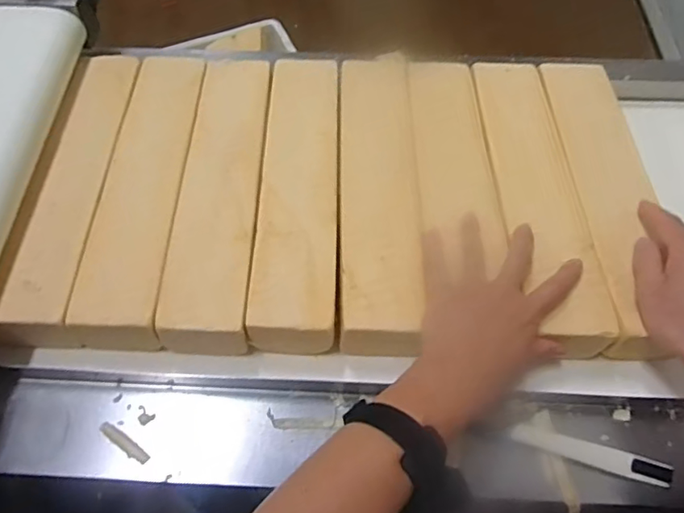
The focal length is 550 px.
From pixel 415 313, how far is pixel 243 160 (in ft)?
0.781

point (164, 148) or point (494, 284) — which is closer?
point (494, 284)

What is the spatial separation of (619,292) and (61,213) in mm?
515

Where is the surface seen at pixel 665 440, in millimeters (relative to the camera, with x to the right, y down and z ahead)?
(272, 156, 482)

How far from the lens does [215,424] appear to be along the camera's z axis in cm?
46.0

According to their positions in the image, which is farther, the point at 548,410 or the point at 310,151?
the point at 310,151

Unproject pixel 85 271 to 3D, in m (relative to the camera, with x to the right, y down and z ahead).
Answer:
(-0.231, 0.013, 0.475)

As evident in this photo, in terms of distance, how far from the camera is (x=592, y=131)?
0.616m

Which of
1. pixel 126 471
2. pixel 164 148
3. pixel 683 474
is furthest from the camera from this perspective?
pixel 164 148

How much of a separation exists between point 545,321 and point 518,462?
4.67 inches

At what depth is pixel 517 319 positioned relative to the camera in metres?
0.439

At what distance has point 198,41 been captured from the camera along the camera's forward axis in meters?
1.360

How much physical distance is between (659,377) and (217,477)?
1.336 ft

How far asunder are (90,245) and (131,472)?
0.203 metres

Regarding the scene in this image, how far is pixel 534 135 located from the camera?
61.0 centimetres

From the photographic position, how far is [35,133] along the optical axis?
0.546 m

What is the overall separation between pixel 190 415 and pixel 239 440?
0.048 metres

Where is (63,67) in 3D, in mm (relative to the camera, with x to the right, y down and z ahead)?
(-317, -215, 600)

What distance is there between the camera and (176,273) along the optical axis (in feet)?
1.586

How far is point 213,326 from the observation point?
45.8 centimetres

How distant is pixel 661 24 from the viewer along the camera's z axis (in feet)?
7.728

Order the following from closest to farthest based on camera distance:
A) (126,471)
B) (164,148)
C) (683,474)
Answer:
(126,471), (683,474), (164,148)

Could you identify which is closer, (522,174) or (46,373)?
(46,373)
